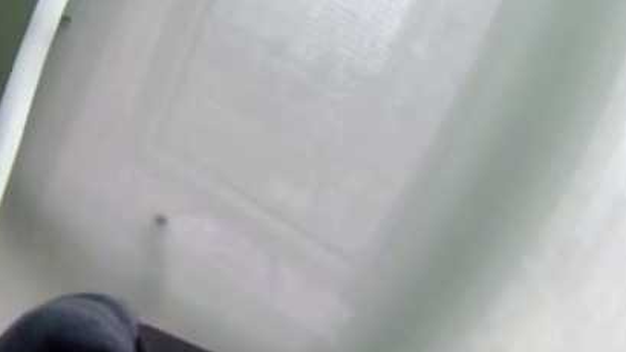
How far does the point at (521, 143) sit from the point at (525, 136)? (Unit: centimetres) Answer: 0.8 centimeters
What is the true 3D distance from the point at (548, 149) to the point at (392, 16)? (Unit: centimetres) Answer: 19.7 centimeters
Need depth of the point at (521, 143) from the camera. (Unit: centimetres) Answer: 49.1 centimeters
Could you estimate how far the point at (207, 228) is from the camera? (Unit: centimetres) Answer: 55.0 centimeters
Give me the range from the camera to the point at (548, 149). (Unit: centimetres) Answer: 48.8 centimeters
